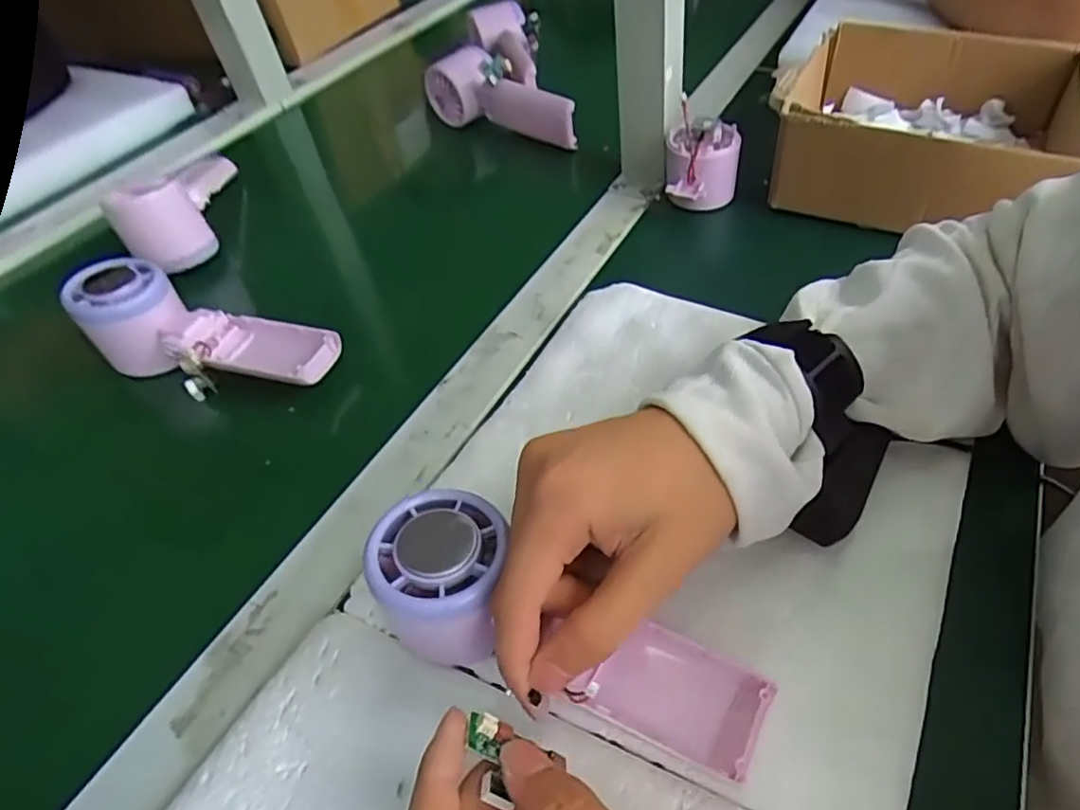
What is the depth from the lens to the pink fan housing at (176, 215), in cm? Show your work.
Edges: (103, 215), (237, 168)
True size across the view ~ 11.3 cm
Size in pixels = sqrt((237 - 103)**2 + (215 - 168)**2) = 142 px
Focal length ~ 640 px
Depth = focal length * true size / size in pixels = 640 * 11.3 / 142 = 50.9 cm
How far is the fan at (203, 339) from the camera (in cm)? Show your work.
Edges: (63, 284), (322, 380)
True size across the view ~ 16.9 cm
Size in pixels = sqrt((322 - 63)**2 + (380 - 284)**2) = 276 px
Depth = focal length * true size / size in pixels = 640 * 16.9 / 276 = 39.2 cm
